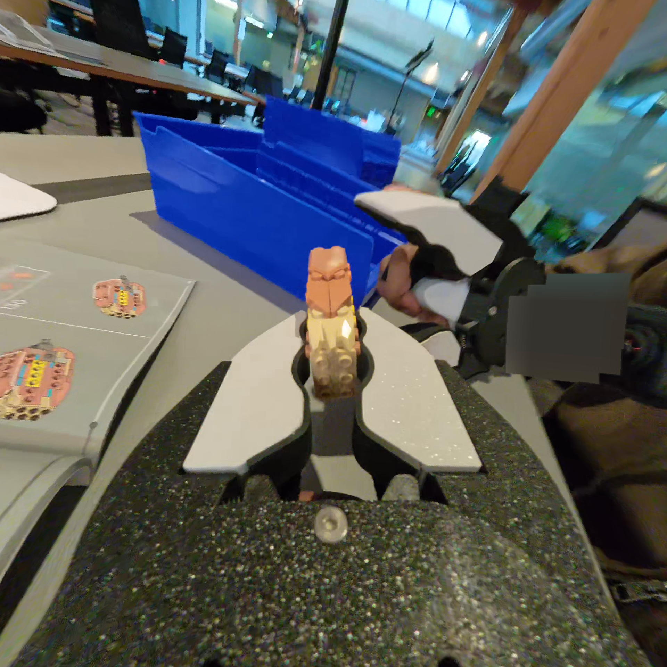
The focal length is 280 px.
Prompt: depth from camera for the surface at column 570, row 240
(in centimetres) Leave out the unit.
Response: 378.2

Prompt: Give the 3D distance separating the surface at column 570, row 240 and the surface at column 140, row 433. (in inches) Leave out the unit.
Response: 200.1

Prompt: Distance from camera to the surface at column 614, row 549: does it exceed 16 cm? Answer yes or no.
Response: Yes.

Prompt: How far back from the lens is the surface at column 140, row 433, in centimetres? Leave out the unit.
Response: 16.3

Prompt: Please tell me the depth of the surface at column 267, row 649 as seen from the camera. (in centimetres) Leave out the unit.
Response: 3.8

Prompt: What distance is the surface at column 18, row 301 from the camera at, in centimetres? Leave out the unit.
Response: 19.3

